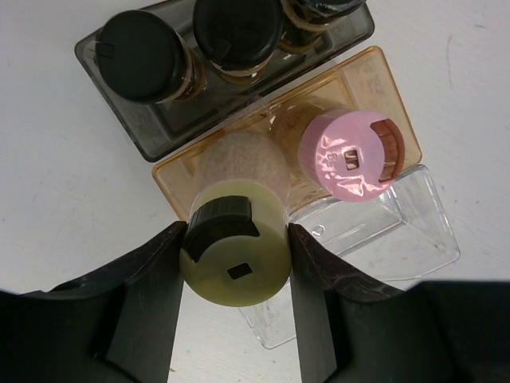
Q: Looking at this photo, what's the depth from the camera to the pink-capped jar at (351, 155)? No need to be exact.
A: 15 cm
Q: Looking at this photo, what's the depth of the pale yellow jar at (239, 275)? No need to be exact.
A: 13 cm
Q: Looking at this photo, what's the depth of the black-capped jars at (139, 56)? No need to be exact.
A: 14 cm
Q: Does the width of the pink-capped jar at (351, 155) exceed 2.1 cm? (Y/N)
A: Y
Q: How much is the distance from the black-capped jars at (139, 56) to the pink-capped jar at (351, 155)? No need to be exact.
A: 11 cm
